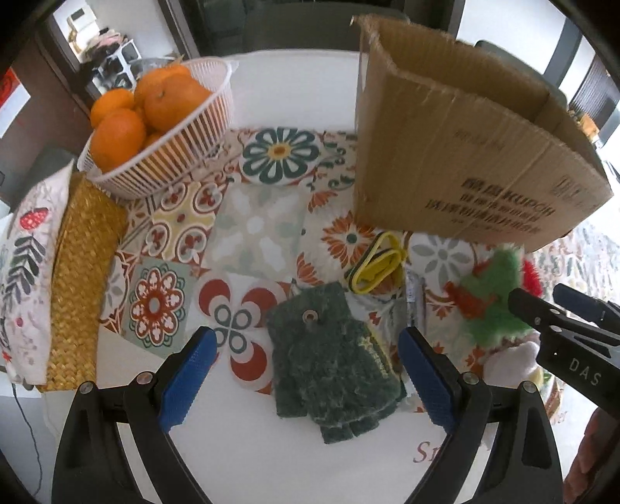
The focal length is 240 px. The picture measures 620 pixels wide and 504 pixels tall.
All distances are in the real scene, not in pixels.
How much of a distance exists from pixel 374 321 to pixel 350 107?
0.274 metres

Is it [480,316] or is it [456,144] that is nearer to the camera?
[456,144]

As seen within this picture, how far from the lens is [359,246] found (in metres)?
0.211

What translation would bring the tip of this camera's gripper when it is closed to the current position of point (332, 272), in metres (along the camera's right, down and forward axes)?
(0.022, -0.027, 0.075)

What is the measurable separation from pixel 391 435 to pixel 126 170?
364 millimetres

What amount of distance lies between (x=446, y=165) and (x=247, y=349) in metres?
0.201

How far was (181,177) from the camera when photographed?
0.251 metres

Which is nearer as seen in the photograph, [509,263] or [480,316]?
[509,263]

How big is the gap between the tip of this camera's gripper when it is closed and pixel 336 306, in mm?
45

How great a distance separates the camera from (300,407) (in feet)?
0.483

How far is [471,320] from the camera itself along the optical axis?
175 mm

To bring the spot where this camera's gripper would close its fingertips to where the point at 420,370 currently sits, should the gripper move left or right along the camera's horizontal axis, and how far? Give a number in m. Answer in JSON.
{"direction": "right", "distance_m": 0.047}

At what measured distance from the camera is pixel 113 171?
175 mm

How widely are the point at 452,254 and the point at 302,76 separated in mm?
357

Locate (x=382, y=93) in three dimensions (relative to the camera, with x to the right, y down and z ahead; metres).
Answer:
(0.035, -0.078, 0.085)

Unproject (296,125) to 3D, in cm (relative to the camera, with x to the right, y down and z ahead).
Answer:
(-1.4, -17.5, 26.5)

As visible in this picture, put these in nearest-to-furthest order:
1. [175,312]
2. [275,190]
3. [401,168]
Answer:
[401,168], [175,312], [275,190]

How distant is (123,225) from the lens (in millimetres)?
238

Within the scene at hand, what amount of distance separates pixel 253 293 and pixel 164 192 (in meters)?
0.180

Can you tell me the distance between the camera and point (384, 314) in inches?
7.54

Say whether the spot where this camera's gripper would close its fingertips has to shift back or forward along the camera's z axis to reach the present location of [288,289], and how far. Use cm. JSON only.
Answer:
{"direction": "forward", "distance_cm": 7.3}

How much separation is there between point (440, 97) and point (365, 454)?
9.95 inches

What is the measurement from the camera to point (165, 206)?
24.3cm

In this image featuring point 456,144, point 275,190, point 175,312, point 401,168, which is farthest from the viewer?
point 275,190

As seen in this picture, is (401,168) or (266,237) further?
(266,237)

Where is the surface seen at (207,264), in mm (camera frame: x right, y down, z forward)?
(-96, 0, 216)

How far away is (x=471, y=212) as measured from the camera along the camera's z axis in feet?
0.497
